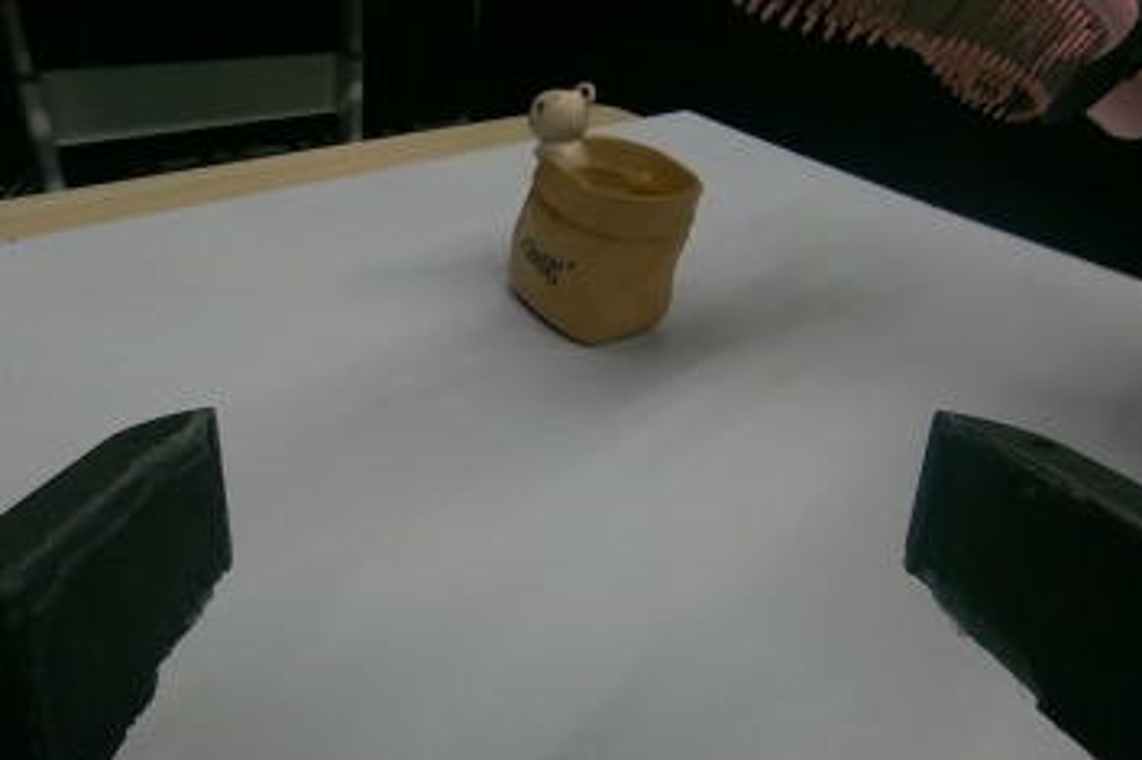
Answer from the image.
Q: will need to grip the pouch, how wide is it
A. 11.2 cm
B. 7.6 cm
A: B
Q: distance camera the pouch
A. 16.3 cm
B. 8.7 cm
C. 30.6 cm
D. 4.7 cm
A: C
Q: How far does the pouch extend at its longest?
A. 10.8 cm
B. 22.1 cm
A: A
